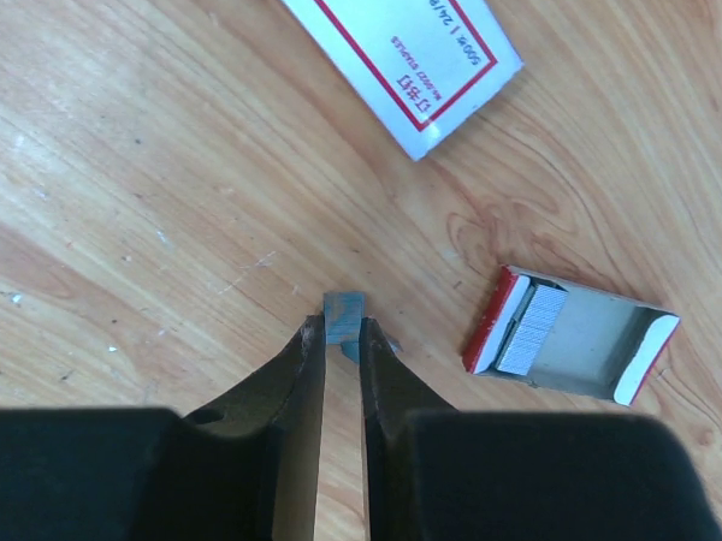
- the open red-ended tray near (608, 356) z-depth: 17.5cm
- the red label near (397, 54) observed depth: 11.5cm
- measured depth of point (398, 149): 13.7cm
